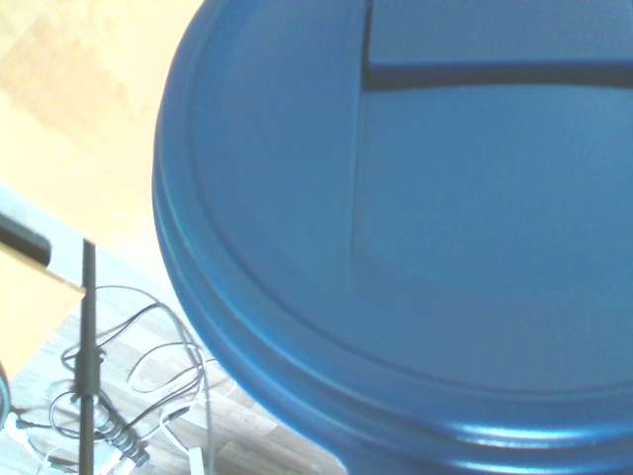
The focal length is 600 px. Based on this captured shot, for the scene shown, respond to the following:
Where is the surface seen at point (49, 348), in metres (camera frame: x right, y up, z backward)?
(-0.750, -0.327, -1.696)

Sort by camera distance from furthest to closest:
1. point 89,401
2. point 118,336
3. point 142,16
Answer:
point 118,336 → point 89,401 → point 142,16

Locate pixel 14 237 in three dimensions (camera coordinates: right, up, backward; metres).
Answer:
(-0.269, -0.005, -0.538)

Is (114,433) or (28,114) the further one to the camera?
(114,433)

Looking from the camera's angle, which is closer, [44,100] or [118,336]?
[44,100]

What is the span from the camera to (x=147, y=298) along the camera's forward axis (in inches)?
65.41

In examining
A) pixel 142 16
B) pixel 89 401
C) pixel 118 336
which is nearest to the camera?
pixel 142 16

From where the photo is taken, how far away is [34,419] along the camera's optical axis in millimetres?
1834

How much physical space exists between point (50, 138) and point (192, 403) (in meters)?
1.711

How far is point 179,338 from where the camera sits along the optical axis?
5.833 feet

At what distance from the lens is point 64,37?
0.322m

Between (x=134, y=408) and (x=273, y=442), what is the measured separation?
53.9 cm

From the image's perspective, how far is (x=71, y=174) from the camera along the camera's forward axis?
0.365 metres

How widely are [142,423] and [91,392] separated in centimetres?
140.5

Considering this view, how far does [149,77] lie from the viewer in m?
0.344

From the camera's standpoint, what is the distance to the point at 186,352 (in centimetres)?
181.5

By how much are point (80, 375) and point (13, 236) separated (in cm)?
19.3

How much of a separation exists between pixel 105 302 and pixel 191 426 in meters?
0.610

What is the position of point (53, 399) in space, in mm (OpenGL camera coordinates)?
(-785, -498, -1803)

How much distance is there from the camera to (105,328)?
167.3 centimetres

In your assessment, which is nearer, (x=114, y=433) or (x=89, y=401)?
(x=89, y=401)

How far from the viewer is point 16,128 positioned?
341mm

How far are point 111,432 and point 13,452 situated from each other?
34.6cm
